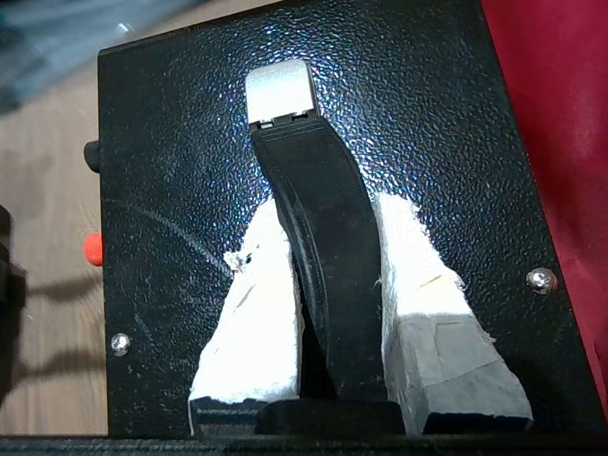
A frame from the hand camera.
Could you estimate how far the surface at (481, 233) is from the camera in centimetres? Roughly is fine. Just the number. 13
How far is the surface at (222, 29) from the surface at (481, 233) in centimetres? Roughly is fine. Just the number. 12
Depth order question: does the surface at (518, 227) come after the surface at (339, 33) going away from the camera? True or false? false
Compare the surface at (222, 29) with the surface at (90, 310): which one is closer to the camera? surface at (222, 29)
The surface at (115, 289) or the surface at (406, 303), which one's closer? surface at (406, 303)
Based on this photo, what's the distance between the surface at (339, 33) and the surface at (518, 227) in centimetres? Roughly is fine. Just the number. 9
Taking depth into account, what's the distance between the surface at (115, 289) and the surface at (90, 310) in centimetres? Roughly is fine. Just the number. 45
